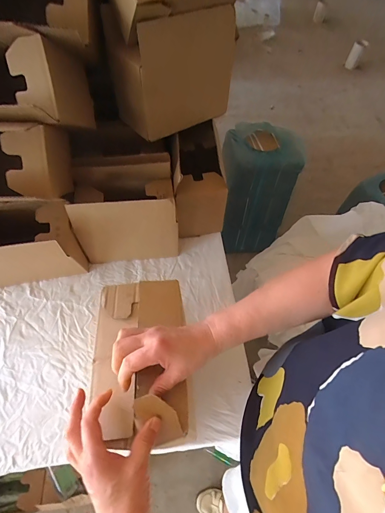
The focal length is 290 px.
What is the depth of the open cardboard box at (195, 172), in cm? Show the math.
Edges: (193, 126), (205, 235)
Actual size: about 29.0 cm
Size in pixels = sqrt((205 - 193)^2 + (235 - 126)^2) = 110 px
Depth = focal length * actual size / size in pixels = 290 * 29.0 / 110 = 76.5 cm
